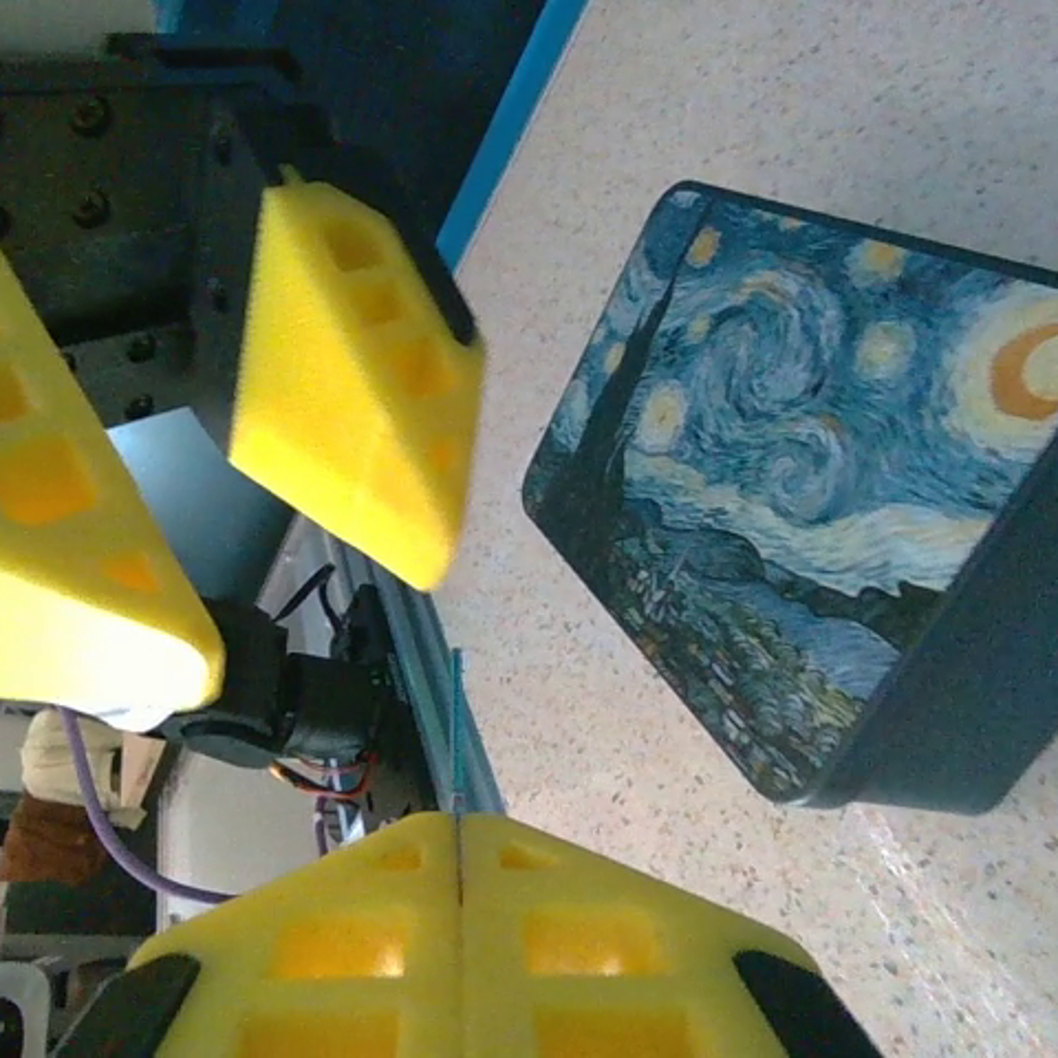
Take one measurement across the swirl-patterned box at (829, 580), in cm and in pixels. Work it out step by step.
True size ≈ 13.6 cm
Opposite edges: (775, 798), (915, 239)
Size in the image = √((915 - 775)² + (798 - 239)²) = 576 px
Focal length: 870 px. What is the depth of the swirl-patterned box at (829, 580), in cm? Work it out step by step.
Distance = focal length · true size / size in the image = 870 · 13.6 / 576 = 20.5 cm
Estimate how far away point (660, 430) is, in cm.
26.8
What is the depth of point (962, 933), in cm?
22.8
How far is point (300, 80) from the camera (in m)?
0.158
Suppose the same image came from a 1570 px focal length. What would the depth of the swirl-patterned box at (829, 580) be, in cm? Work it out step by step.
Distance = focal length · true size / size in the image = 1570 · 13.6 / 576 = 37.1 cm
